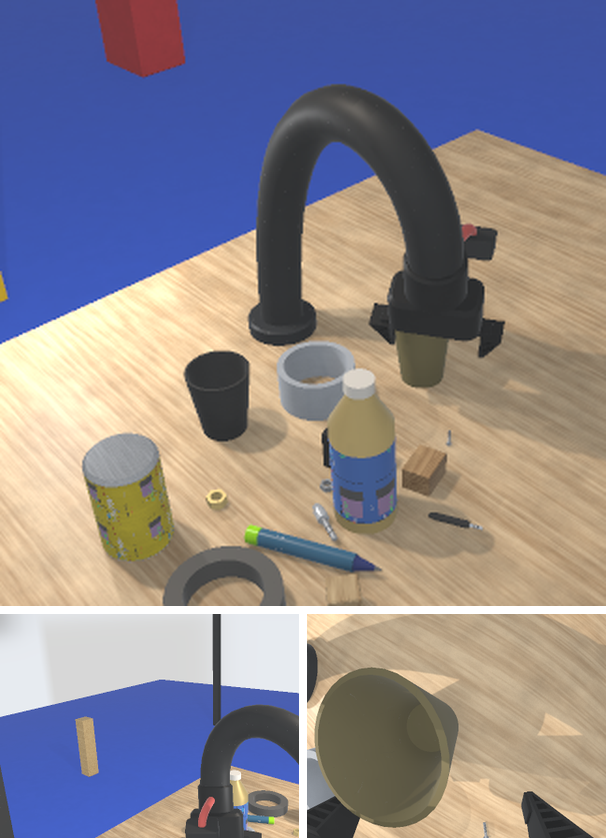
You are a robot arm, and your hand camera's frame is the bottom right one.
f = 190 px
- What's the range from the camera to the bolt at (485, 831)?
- 17.2 cm
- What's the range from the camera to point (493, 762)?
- 16.7 cm
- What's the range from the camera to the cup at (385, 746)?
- 13.6 cm
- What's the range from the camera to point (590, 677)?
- 14.3 cm
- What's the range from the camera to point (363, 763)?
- 10.9 cm
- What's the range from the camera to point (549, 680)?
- 15.0 cm
